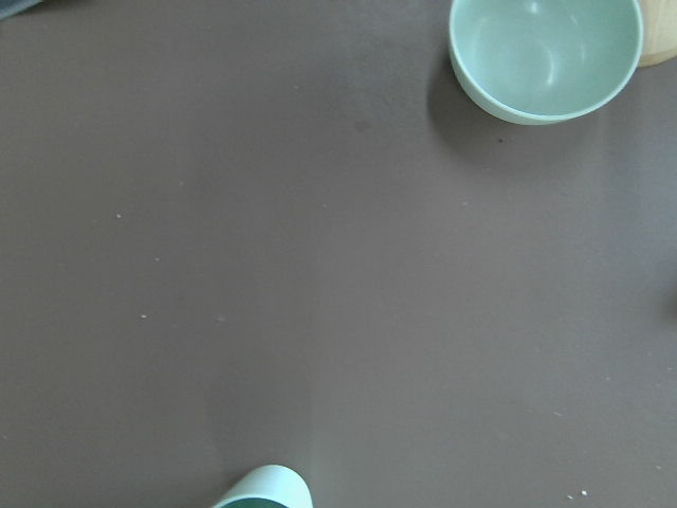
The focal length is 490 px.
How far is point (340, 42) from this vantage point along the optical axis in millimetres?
396

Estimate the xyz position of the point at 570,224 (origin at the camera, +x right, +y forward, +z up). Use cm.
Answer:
(18.0, 38.2, 2.2)

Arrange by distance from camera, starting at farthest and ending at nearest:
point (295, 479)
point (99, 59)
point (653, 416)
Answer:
point (99, 59), point (653, 416), point (295, 479)

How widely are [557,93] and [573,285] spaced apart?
0.481ft

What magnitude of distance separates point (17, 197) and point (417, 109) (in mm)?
324

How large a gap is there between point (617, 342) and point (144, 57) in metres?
0.435

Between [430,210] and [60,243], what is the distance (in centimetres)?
29.0

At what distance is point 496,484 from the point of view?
14.35 inches

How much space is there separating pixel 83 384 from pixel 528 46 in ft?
1.417

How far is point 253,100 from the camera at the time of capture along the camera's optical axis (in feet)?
1.286

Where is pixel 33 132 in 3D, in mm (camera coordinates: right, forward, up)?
(-245, 390, 96)

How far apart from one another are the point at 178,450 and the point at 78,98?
0.943 feet

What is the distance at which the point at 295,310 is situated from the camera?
1.236 feet

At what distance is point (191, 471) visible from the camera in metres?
0.366

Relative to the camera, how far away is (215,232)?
0.382 m

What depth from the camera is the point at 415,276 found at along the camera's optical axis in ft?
1.243

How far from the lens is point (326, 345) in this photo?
0.374 metres

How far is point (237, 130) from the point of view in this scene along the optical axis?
390 mm

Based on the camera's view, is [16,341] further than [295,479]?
Yes

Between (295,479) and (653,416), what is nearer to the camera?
(295,479)

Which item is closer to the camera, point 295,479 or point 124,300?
point 295,479

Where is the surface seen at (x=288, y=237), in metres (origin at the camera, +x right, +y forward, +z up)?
(-0.040, 0.382, 0.012)

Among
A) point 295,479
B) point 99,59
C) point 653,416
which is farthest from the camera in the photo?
point 99,59
